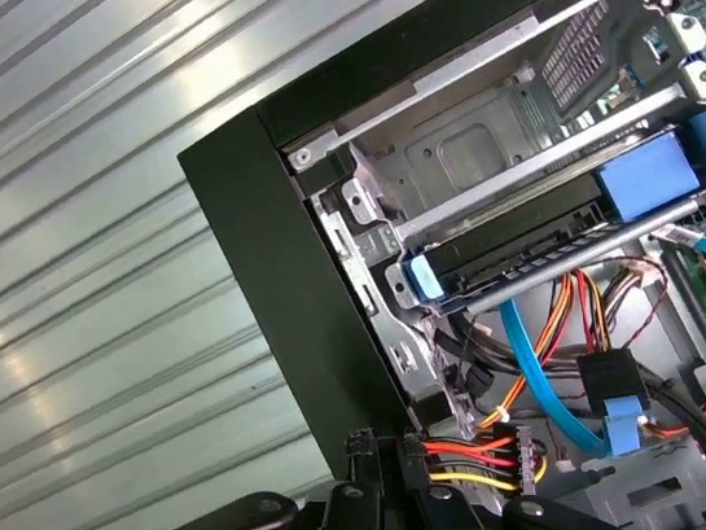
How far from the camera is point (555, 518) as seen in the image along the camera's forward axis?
105 millimetres

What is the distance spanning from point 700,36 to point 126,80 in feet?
1.155

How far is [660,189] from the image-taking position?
0.174 meters

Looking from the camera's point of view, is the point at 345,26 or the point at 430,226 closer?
the point at 430,226

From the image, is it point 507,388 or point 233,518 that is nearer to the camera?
point 233,518

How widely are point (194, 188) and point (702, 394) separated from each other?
12.39 inches

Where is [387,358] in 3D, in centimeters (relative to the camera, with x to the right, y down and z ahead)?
(1.2, 3.3, 18.4)

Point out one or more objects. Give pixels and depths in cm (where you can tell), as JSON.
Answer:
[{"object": "blue data cable", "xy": [548, 380]}, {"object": "disk", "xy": [533, 244], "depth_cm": 18.6}]

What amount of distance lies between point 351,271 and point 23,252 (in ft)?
1.093

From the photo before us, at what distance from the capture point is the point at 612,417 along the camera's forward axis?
0.427 ft

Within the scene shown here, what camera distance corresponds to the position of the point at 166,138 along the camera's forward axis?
0.370m

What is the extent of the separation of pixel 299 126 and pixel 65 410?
342mm

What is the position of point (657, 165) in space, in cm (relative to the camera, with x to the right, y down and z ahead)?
(10.2, -3.4, 17.3)

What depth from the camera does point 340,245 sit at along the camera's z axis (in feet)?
0.599

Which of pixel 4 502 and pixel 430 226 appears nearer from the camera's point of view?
pixel 430 226

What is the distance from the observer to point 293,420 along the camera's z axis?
1.201 feet

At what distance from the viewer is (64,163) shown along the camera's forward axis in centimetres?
38.3

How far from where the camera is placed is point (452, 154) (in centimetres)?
33.4
